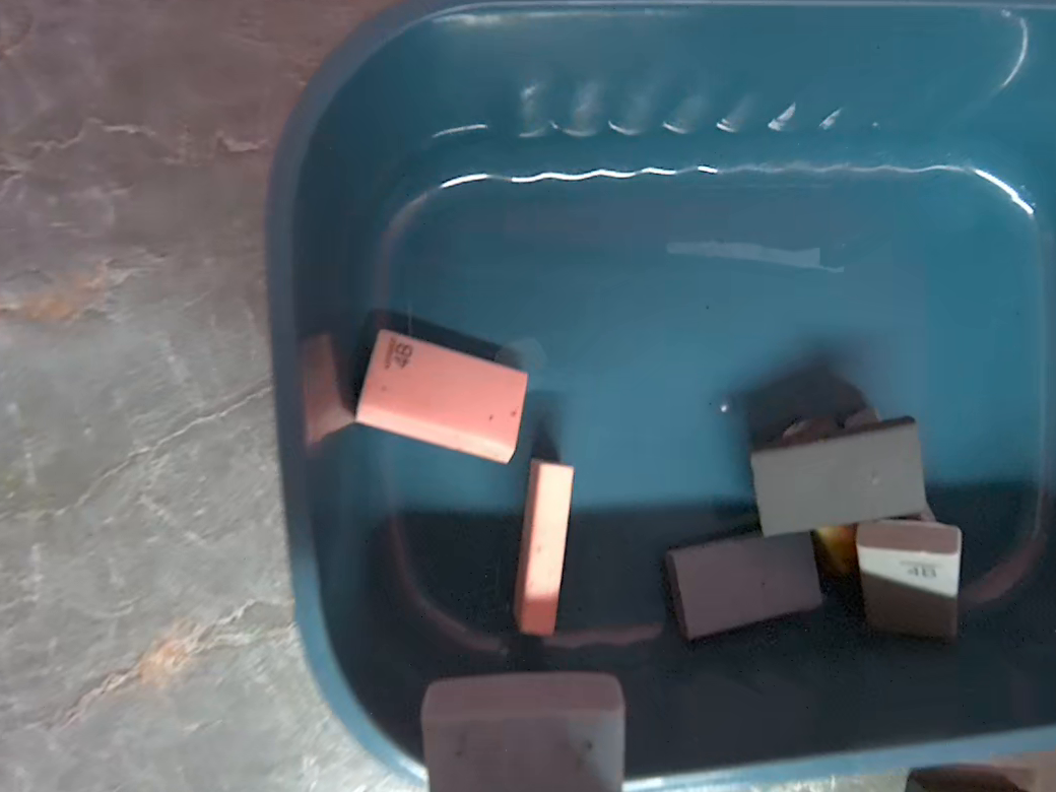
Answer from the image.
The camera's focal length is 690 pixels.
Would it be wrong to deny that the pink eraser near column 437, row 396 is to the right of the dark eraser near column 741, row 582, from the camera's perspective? no
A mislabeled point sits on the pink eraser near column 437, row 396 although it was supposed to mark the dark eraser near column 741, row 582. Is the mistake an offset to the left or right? left
